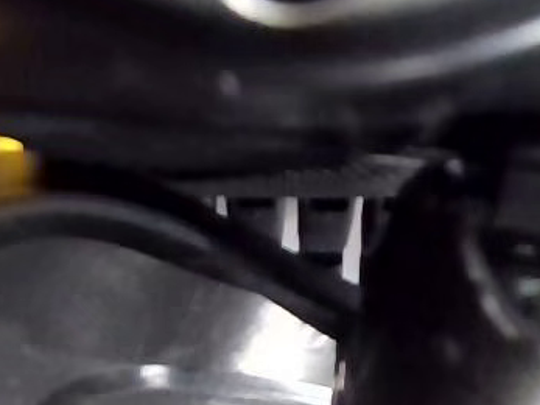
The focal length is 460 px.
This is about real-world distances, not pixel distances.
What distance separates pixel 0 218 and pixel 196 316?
0.118 feet

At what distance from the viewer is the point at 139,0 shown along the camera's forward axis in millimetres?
48

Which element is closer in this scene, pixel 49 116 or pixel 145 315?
pixel 49 116

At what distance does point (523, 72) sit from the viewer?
0.157 ft

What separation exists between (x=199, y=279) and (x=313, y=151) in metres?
0.038

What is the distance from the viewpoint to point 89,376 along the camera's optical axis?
89 mm

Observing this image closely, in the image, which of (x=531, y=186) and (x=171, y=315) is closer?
(x=531, y=186)

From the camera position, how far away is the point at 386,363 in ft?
0.197

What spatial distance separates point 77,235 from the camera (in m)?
0.078

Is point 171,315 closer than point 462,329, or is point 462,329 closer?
point 462,329

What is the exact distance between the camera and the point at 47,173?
77 mm

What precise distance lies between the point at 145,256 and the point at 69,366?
29 mm

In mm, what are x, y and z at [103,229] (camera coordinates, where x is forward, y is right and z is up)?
(78, -27, -5)

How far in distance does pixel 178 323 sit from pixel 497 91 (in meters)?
0.066

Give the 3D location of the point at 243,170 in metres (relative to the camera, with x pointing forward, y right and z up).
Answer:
(0.064, -0.003, 0.004)

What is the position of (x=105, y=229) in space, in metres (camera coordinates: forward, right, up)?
(0.078, -0.027, -0.005)

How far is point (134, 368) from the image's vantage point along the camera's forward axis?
0.090 meters

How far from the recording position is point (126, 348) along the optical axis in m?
0.088

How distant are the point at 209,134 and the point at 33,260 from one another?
0.044 metres

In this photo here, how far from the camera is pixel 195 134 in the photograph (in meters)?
0.057

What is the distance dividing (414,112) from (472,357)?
2.8 cm
